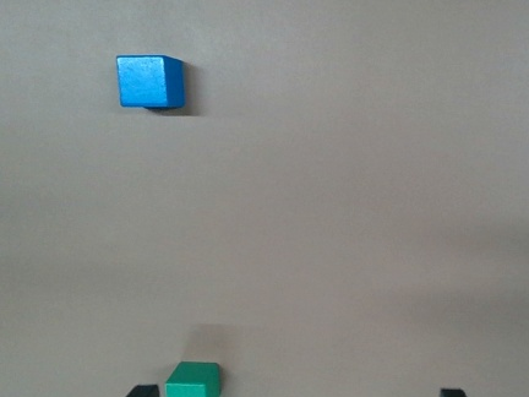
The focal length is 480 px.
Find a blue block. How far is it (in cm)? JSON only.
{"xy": [148, 82], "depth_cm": 47.2}
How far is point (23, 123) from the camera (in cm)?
53.9
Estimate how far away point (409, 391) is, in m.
0.59
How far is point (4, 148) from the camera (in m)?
0.55
